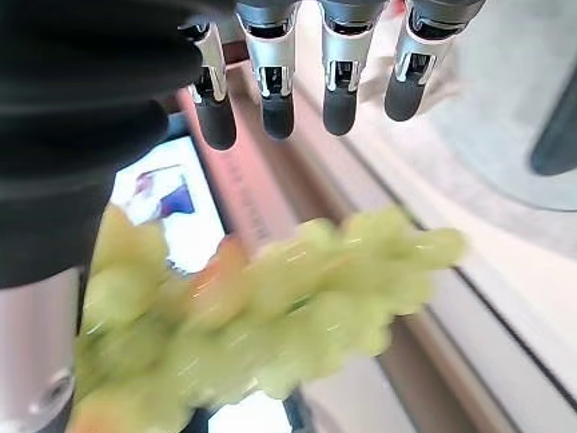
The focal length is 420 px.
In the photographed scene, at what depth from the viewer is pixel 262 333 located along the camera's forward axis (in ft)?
0.49

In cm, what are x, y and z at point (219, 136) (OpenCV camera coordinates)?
(-3.3, -3.8, 20.5)

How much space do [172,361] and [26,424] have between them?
70mm

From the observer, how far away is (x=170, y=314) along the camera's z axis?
15.1cm

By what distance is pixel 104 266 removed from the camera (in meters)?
0.15

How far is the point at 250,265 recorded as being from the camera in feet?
0.52

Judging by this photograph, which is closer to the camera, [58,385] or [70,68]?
[70,68]

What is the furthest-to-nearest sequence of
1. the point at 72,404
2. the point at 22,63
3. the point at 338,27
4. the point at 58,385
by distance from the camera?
the point at 338,27 > the point at 72,404 > the point at 58,385 > the point at 22,63

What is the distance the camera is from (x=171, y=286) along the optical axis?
155mm

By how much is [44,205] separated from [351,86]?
0.486 ft

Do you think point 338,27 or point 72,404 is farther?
point 338,27

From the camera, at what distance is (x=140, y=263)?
153mm

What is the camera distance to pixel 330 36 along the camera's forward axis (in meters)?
0.15

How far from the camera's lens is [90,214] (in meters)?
0.06

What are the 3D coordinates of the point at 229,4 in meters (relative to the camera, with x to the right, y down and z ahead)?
(-0.009, -0.032, 0.066)

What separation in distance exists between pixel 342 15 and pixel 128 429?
0.482 feet

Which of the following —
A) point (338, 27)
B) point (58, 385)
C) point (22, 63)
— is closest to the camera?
point (22, 63)

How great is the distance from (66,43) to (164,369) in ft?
0.40

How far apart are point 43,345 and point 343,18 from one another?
0.391 ft

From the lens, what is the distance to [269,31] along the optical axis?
0.14 metres

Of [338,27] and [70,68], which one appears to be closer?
[70,68]

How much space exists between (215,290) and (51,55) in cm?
11.4

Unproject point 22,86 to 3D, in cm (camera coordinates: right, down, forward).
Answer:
(-2.7, -1.3, 4.5)
